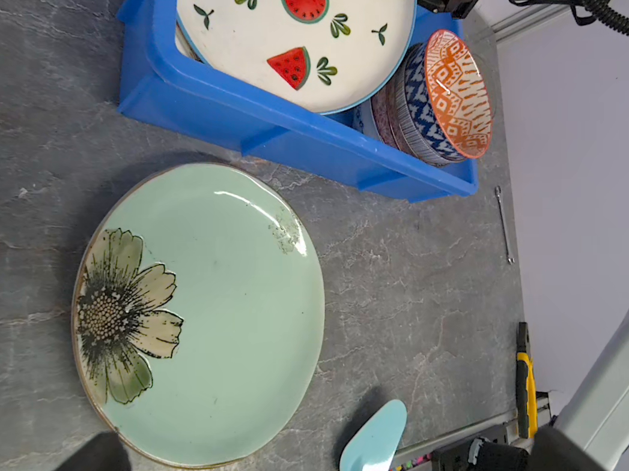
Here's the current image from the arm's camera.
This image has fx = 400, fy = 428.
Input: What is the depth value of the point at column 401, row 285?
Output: 492 mm
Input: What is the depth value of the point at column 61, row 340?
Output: 245 mm
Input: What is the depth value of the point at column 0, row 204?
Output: 233 mm
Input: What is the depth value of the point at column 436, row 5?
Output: 352 mm
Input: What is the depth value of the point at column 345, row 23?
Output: 340 mm
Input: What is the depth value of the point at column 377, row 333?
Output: 448 mm
